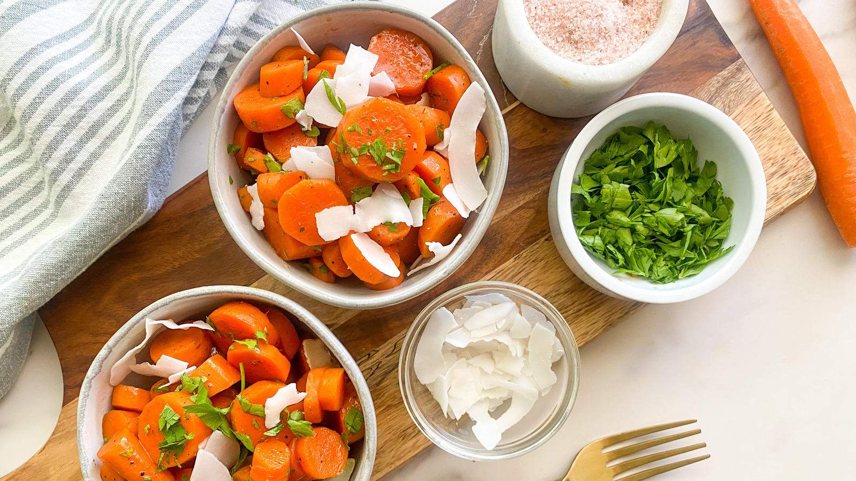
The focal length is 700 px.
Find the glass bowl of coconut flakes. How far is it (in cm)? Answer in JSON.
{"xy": [489, 371], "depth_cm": 33.2}
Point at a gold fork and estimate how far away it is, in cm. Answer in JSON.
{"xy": [599, 459], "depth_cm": 35.9}
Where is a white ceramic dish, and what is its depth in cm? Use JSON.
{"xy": [709, 146], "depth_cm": 33.6}
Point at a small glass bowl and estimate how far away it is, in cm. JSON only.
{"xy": [461, 429], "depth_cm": 34.5}
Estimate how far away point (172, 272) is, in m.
0.345
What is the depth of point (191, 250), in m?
0.345
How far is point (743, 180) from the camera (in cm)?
32.5
